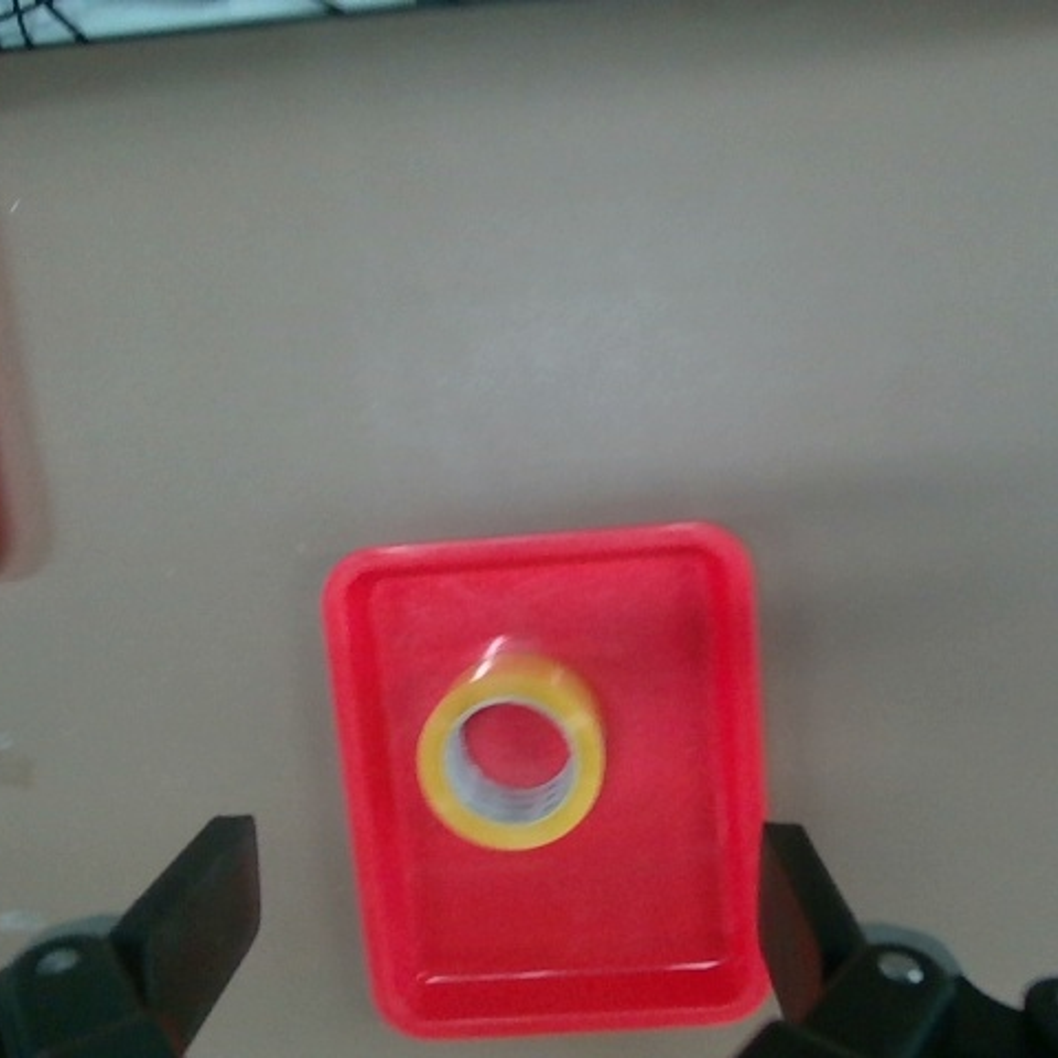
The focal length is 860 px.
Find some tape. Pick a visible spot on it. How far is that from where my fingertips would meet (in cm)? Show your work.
Where the fingertips would meet: pixel (516, 843), depth ≈ 16.4 cm
Tape: pixel (490, 814), depth ≈ 52.8 cm
Forward = object depth - fingertip depth = 52.8 - 16.4 = 36.4 cm
Right of the fingertips ≈ -4.0 cm
Down from the fingertips ≈ 11.5 cm
Distance = sqrt(forward^2 + right^2 + down^2) = sqrt(36.4^2 + (-4.0)^2 + 11.5^2) = 38.4 cm
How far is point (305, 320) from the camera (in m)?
0.535
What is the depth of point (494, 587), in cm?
55.1
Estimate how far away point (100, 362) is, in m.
0.544
